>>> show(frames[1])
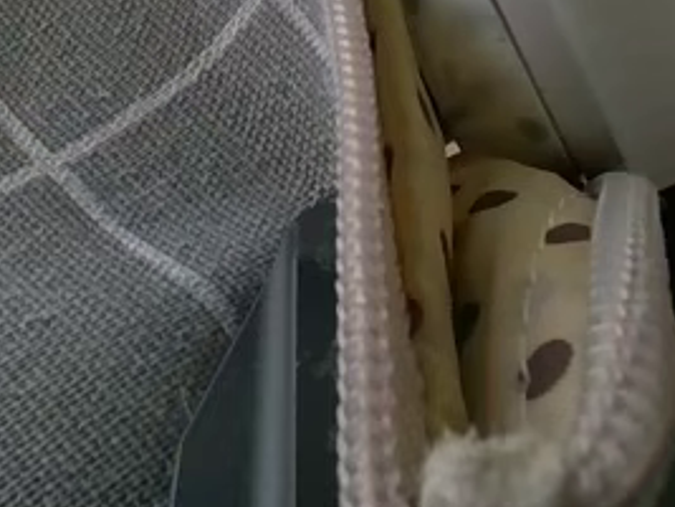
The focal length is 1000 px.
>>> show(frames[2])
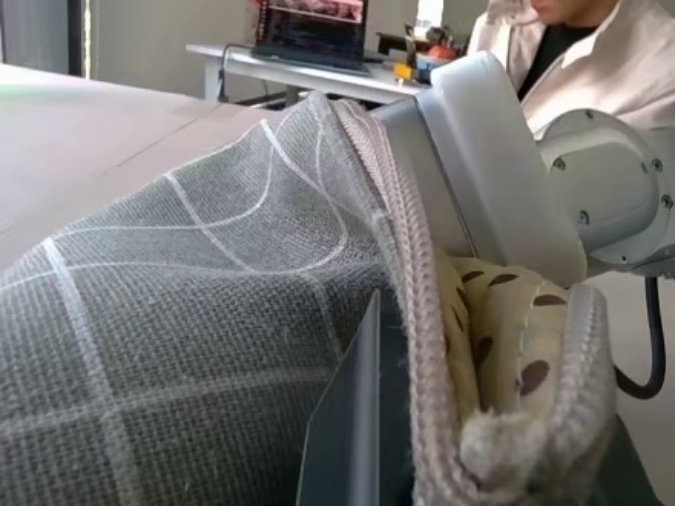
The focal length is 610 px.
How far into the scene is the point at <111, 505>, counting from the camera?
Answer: ~7.2 centimetres
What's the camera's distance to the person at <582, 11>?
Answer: ~88.3 centimetres
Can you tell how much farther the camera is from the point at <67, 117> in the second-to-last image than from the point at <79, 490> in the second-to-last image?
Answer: ~2.1 centimetres
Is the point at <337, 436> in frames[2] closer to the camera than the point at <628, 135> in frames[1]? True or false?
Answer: true
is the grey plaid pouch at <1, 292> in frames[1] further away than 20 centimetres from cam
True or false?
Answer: false
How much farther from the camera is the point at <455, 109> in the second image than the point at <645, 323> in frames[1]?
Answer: 5.3 centimetres
